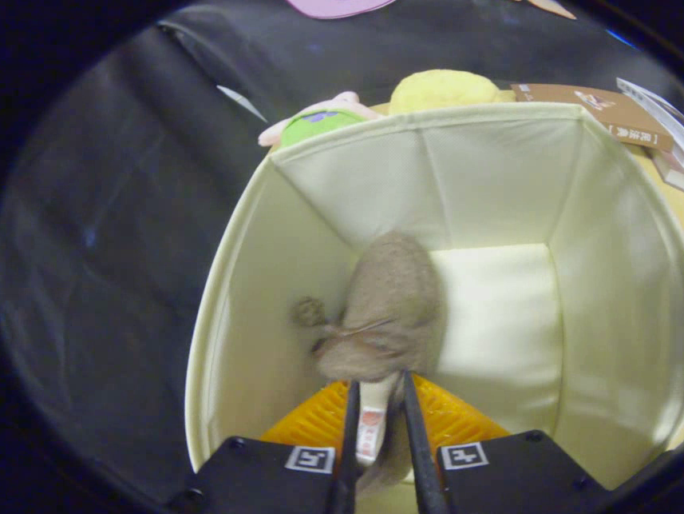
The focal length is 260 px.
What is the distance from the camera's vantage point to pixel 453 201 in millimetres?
164

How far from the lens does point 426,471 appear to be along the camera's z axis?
5.1 cm

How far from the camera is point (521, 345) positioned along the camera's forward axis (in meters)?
0.16

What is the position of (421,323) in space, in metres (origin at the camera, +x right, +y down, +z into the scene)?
(0.054, 0.052, 0.170)

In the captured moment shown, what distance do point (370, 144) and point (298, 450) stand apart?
0.16 metres

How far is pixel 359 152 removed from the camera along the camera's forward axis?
138 millimetres

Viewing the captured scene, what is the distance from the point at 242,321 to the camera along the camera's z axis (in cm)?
13.2

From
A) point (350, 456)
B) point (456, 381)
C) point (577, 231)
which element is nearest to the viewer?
point (350, 456)

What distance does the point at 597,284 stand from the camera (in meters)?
0.10

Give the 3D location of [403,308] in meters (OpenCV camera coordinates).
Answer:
(0.042, 0.040, 0.173)

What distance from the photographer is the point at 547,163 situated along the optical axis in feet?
0.35

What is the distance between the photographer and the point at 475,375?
17.2cm

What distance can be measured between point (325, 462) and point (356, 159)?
0.534ft

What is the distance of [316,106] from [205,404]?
41.7 cm

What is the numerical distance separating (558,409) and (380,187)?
246mm

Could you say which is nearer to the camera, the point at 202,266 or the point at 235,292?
the point at 235,292

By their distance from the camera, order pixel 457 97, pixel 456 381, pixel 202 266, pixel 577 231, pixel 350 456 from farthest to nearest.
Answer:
pixel 202 266, pixel 457 97, pixel 456 381, pixel 577 231, pixel 350 456

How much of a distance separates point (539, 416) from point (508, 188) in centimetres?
20.7

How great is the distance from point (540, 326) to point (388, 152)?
0.620 feet

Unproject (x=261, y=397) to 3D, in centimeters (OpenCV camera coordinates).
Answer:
(-5.2, 9.4, 13.1)

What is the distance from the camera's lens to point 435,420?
0.268 ft

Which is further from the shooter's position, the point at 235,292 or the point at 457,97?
the point at 457,97

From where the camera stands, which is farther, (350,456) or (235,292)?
(235,292)
